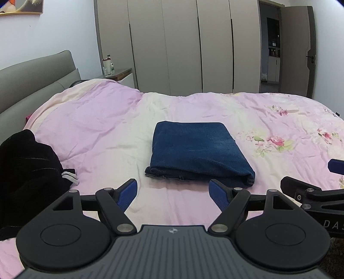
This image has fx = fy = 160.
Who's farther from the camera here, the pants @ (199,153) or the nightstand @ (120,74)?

The nightstand

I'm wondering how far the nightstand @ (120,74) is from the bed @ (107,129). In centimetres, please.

Around 102.6 centimetres

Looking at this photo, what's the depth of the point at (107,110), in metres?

Around 0.721 metres

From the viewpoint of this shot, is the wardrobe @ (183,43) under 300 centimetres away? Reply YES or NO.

YES

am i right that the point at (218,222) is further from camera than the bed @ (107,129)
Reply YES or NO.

NO

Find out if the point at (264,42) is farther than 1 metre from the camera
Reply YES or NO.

YES

